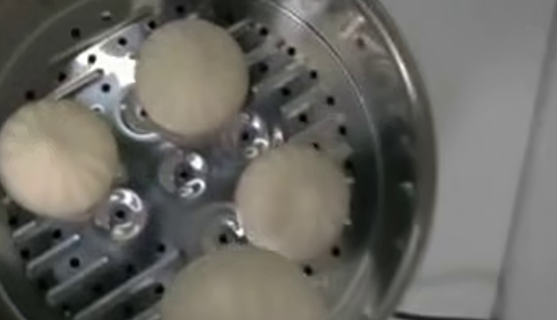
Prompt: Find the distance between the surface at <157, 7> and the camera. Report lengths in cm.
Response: 38.6 centimeters

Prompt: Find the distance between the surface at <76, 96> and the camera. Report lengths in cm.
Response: 36.4 centimeters

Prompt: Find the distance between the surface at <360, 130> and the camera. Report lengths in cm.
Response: 39.3 centimeters

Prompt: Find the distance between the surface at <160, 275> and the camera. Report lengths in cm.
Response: 34.8 centimeters

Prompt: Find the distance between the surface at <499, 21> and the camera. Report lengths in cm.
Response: 62.2 centimeters

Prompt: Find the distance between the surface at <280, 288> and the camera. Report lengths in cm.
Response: 22.7 centimeters

